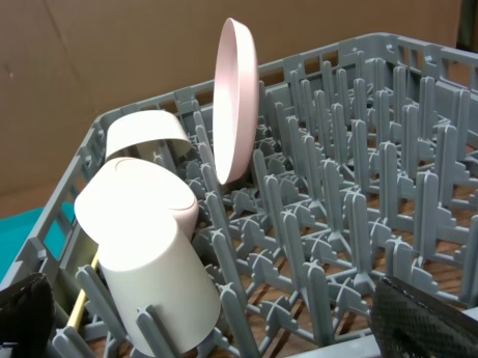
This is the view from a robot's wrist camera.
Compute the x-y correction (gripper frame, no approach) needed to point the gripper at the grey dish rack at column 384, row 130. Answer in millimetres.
right 216, then down 59
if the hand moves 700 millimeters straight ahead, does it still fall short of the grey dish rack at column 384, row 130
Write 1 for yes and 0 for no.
0
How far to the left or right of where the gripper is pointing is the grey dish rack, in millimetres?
right 216
